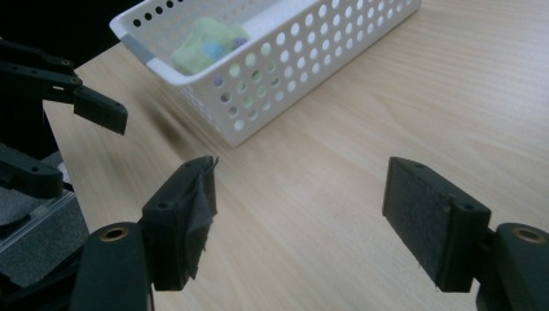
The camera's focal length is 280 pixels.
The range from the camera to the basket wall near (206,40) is 0.275 m.
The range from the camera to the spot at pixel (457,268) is 0.071 m.
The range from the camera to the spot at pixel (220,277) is 0.187 m.
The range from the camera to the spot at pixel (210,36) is 0.274 m.
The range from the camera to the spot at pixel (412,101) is 0.234 m.
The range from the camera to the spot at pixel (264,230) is 0.199 m.
